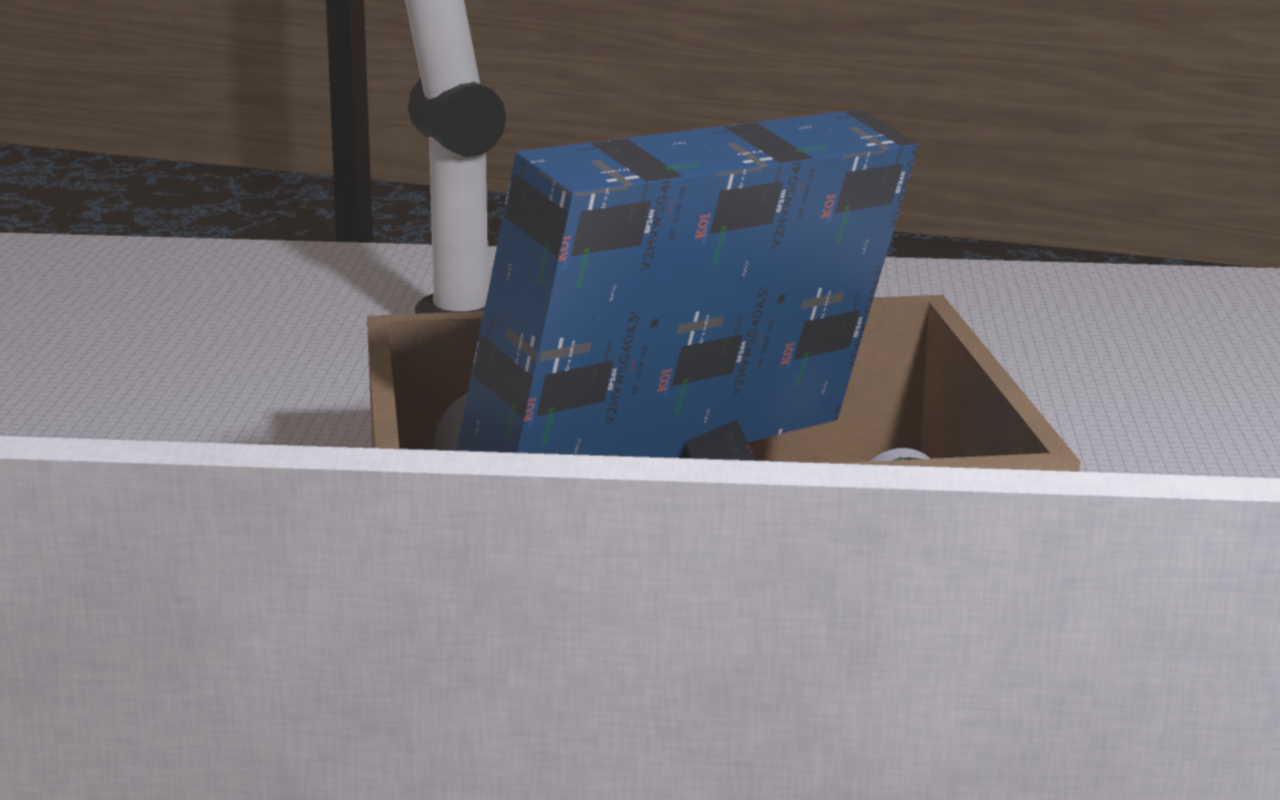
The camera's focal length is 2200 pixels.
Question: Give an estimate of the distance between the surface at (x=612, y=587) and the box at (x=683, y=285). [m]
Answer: 0.51m

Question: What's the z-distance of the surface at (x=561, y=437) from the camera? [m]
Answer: 1.27m

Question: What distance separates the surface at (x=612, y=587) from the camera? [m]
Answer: 0.78m

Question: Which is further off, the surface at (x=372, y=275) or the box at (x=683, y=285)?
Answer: The surface at (x=372, y=275)

